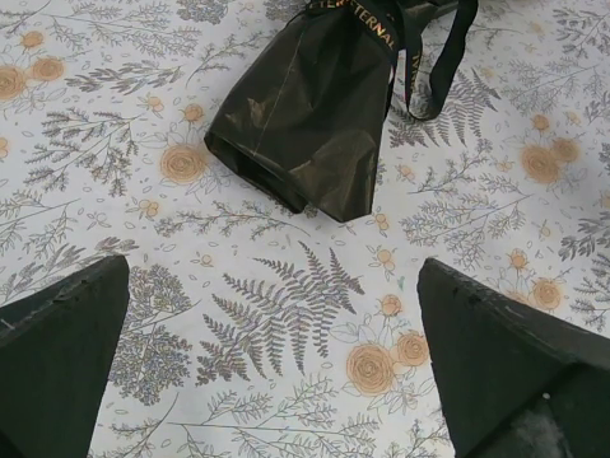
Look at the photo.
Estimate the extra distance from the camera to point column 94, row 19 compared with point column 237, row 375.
94 millimeters
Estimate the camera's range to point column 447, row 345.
126 millimeters
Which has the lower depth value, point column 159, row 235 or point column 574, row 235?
point column 159, row 235
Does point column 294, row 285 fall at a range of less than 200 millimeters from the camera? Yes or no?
no
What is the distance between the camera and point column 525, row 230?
492 millimeters
